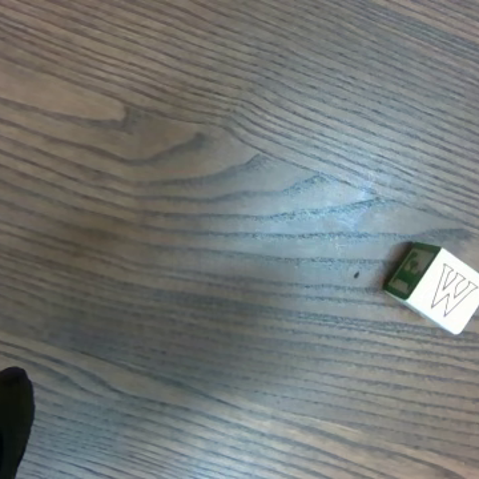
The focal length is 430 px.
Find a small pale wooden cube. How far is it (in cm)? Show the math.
Pixel: (439, 286)
Endpoints: (420, 313), (456, 259)
Span in the image = sqrt((456 - 420)^2 + (313 - 259)^2) = 65 px
Real span: about 3.0 cm
Depth = focal length * real span / span in the image = 430 * 3.0 / 65 = 19.8 cm
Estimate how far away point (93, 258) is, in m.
0.21
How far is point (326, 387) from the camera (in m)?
0.23
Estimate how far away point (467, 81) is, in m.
0.22
